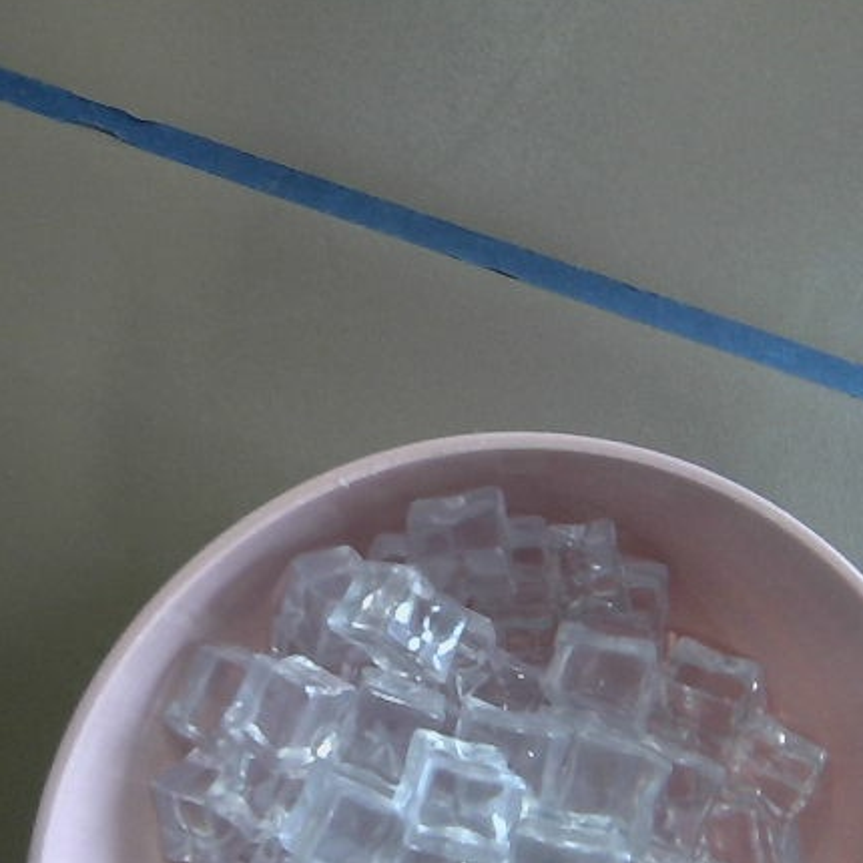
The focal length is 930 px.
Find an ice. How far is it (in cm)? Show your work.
Position in the image: (462, 793)
Opposite edges: (400, 785), (518, 813)
Size in the image = √((518 - 400)² + (813 - 785)²) = 121 px
True size ≈ 2.9 cm
Distance = focal length × true size / size in the image = 930 × 2.9 / 121 = 22.3 cm
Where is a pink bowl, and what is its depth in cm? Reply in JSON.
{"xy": [761, 589], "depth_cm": 22.1}
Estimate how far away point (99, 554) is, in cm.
28.5
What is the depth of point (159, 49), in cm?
28.8
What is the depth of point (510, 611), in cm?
24.0
